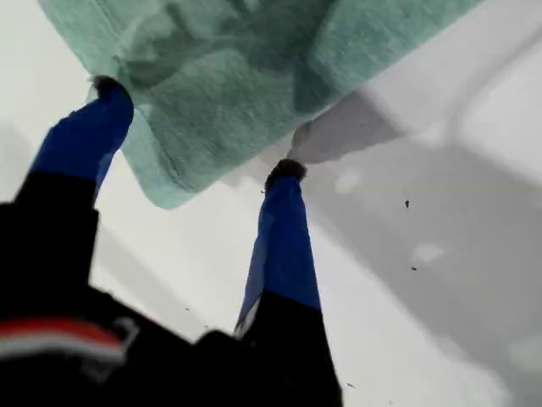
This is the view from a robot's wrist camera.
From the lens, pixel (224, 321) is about 0.229 metres away.
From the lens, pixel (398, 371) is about 0.192 metres away.
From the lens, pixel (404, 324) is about 0.172 metres away.
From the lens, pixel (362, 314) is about 0.179 metres away.
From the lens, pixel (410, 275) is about 0.156 metres away.
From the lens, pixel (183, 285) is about 0.224 metres away.
